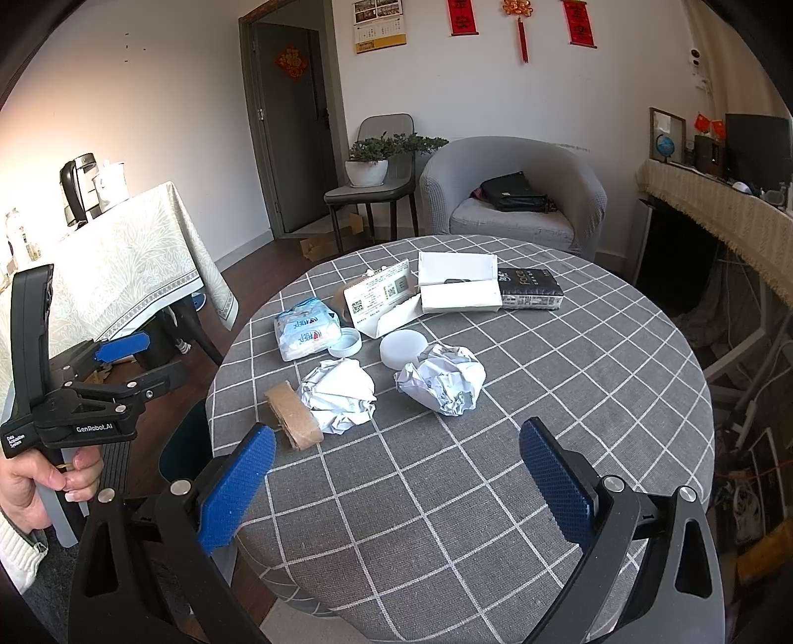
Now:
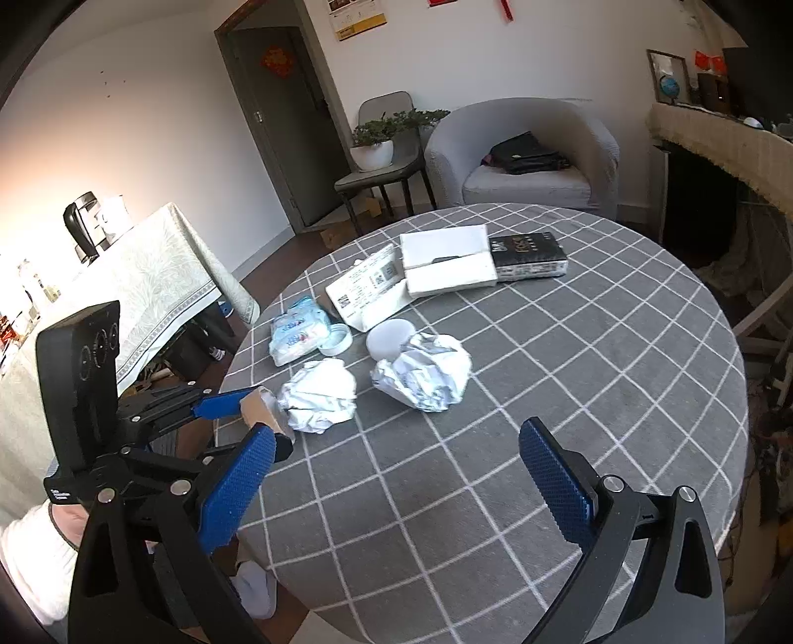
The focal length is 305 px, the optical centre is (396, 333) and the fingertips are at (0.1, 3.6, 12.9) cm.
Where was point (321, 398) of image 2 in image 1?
[343, 400]
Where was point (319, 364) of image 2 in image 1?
[338, 363]
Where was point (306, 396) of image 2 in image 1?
[327, 396]
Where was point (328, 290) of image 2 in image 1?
[346, 293]
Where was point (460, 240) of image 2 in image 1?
[472, 265]
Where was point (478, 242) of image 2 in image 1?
[488, 270]
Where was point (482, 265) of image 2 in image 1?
[491, 291]
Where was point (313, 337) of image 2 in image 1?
[326, 337]
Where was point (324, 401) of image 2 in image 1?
[345, 402]
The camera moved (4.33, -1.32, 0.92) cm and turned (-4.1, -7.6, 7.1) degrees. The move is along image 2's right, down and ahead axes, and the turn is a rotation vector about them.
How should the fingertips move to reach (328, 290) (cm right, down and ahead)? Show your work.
Same point in image 1: (346, 293)
Lens distortion: small
Without the rotation = (346, 293) rotated by (4.1, 7.6, -7.1) degrees = (381, 275)
Shift in x = 381 - 328 = 53 px
Pixels from centre = 381 - 396 = -15 px
Depth = (focal length * move right - pixels from centre * move ahead) / shift = (305 * 4.33 - (-15) * 0.92) / 53 = (1320.65 - (-13.8)) / 53 = 1334.45 / 53 = 25.2 cm
Right of the camera ~ -5.7 cm
Down from the camera ~ -3.7 cm
Offset = (right, down, depth) - fingertips = (-5.7, -3.7, 25.2) - (0.1, 3.6, 12.9) = (-5.8, -7.3, 12.3) cm
If I closed now, would that point be between the fingertips? no
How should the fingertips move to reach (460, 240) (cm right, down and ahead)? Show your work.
Same point in image 1: (472, 265)
Lens distortion: small
Without the rotation = (472, 265) rotated by (4.1, 7.6, -7.1) degrees = (508, 226)
Shift in x = 508 - 460 = 48 px
Pixels from centre = 508 - 396 = 112 px
Depth = (focal length * move right - pixels from centre * move ahead) / shift = (305 * 4.33 - 112 * 0.92) / 48 = (1320.65 - 103.04) / 48 = 1217.61 / 48 = 25.4 cm
Right of the camera ~ 5.6 cm
Down from the camera ~ -8.2 cm
Offset = (right, down, depth) - fingertips = (5.6, -8.2, 25.4) - (0.1, 3.6, 12.9) = (5.5, -11.8, 12.5) cm
If I closed now, would that point be between the fingertips? no
